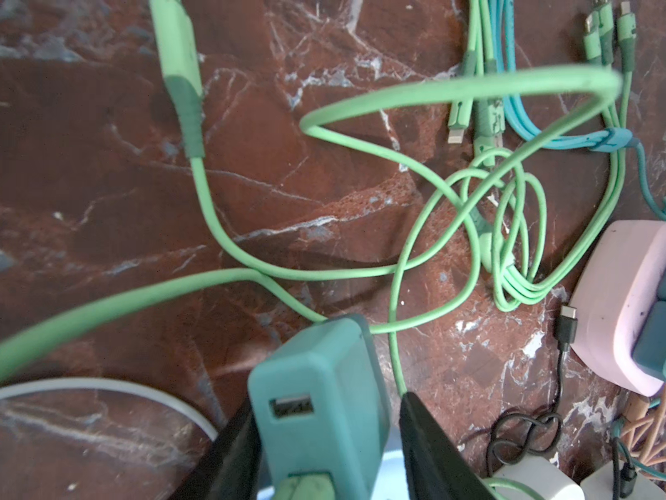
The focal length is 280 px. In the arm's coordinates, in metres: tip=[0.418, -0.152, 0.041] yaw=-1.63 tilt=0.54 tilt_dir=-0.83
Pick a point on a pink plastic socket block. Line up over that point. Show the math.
Pink plastic socket block: at (614, 297)
Where the gripper would land: (331, 411)
Offset right in the image ≈ 0.192 m
Offset up in the image ≈ 0.015 m
Image right, in the arm's axes = (cos(yaw), sin(yaw)) = (cos(-1.63), sin(-1.63)) = (-0.059, -0.998)
Image up, in the arm's axes = (-sin(yaw), cos(yaw)) = (0.998, -0.059)
Move = offset right × image right + offset up × image up = 0.192 × (-0.059, -0.998) + 0.015 × (0.998, -0.059) = (0.004, -0.193) m
Target = tip + move = (0.418, -0.152) + (0.004, -0.193) = (0.422, -0.345) m
Distance to move = √(0.004² + (-0.193)²) = 0.193 m
Lined up already (within 0.02 m)? 0.193 ≥ 0.02, so no
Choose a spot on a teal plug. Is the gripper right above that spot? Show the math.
Teal plug: at (320, 401)
Where the gripper would land: (331, 411)
Offset right in the image ≈ -0.011 m
Offset up in the image ≈ 0.017 m
Image right, in the arm's axes = (cos(yaw), sin(yaw)) = (cos(-1.63), sin(-1.63)) = (-0.059, -0.998)
Image up, in the arm's axes = (-sin(yaw), cos(yaw)) = (0.998, -0.059)
Move = offset right × image right + offset up × image up = -0.011 × (-0.059, -0.998) + 0.017 × (0.998, -0.059) = (0.018, 0.010) m
Target = tip + move = (0.418, -0.152) + (0.018, 0.010) = (0.436, -0.142) m
Distance to move = √(0.018² + 0.010²) = 0.021 m
Lined up (within 0.02 m)? 0.021 ≥ 0.02, so no
